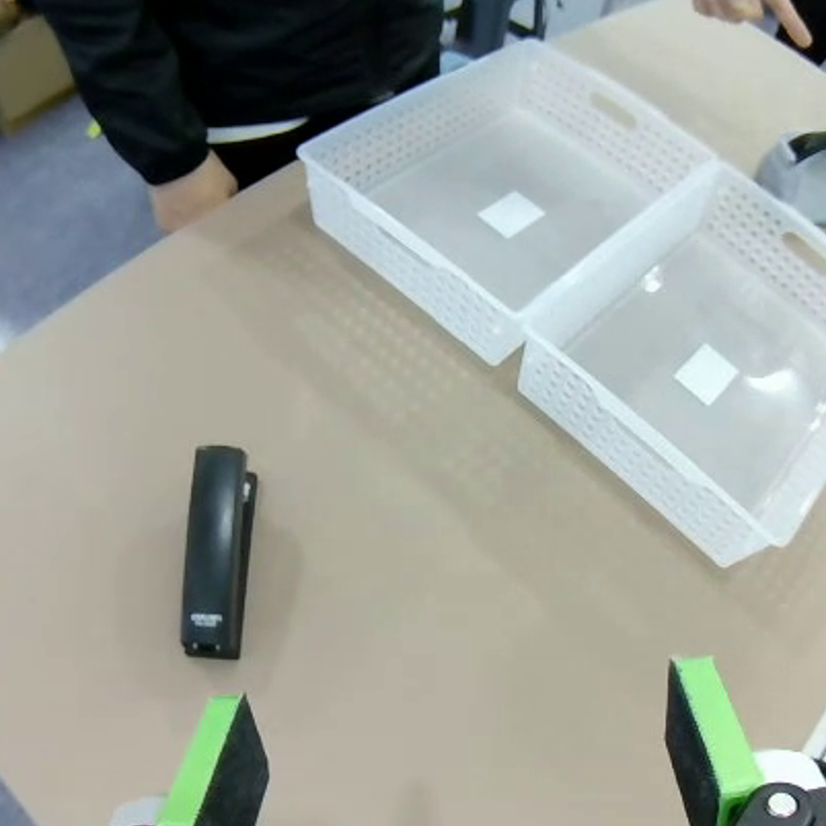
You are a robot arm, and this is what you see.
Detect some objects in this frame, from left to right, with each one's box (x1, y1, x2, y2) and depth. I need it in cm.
black stapler: [181, 446, 259, 660], 40.5 cm
white plastic basket: [300, 41, 713, 364], 60.5 cm

